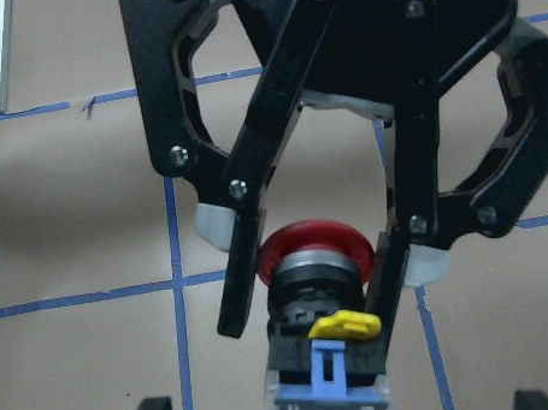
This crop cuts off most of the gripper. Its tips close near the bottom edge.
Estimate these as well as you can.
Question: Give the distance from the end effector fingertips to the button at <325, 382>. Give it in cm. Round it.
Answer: ~2 cm

